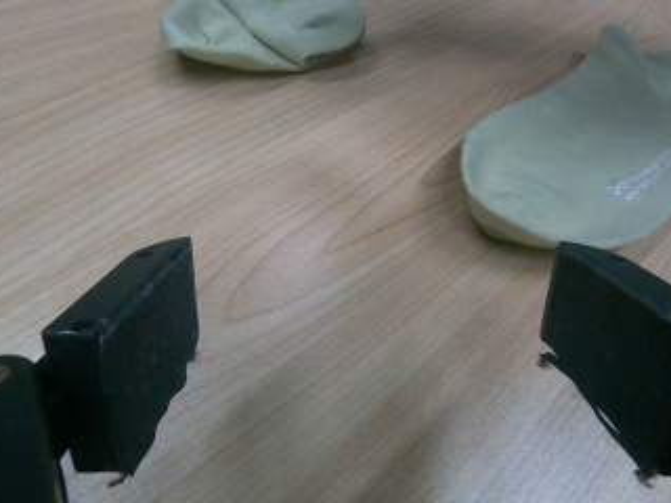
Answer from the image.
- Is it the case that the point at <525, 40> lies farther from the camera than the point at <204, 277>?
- yes
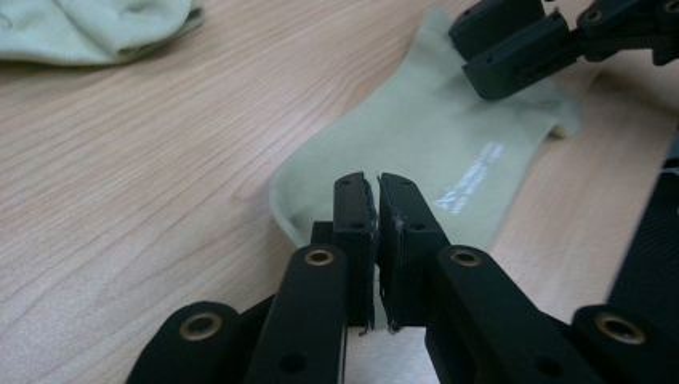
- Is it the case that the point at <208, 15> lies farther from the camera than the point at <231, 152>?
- yes
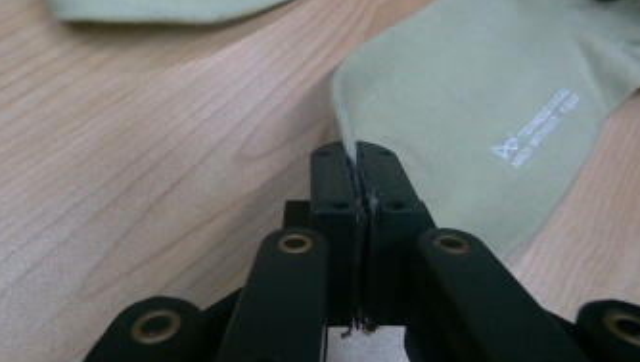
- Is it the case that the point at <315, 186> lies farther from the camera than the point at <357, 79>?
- no
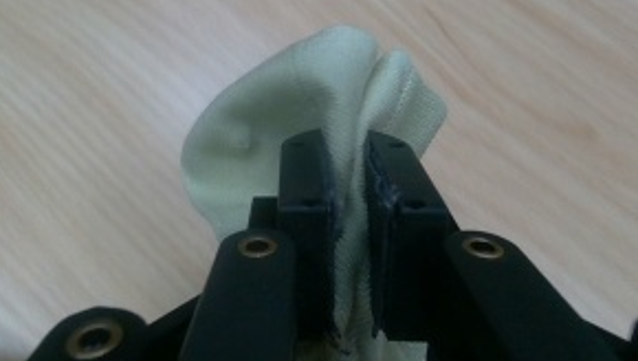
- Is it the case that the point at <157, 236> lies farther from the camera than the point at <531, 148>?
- no
